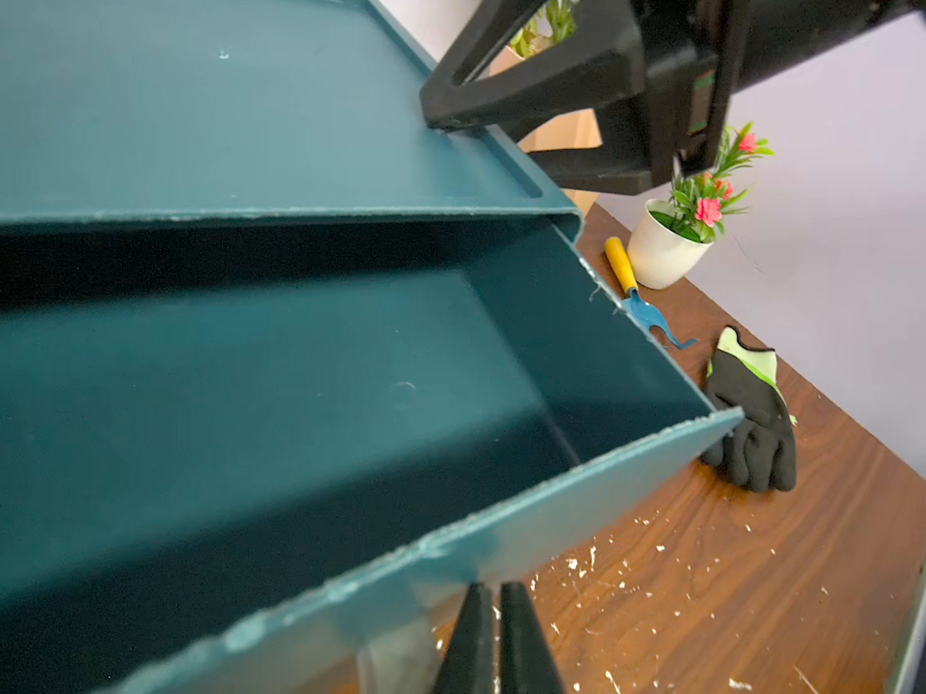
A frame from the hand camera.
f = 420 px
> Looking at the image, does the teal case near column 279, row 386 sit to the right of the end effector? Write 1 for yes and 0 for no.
0
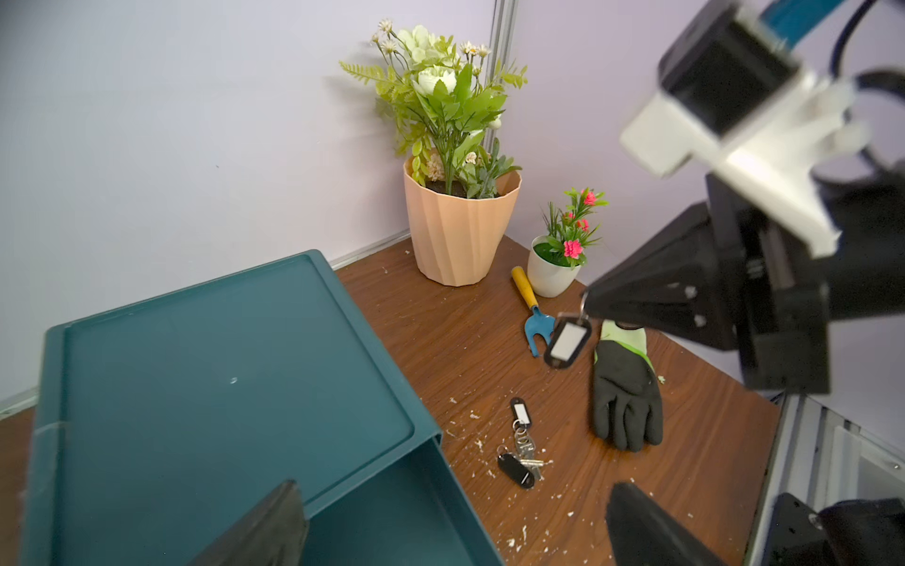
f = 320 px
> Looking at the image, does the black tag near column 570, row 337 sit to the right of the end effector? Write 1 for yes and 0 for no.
1
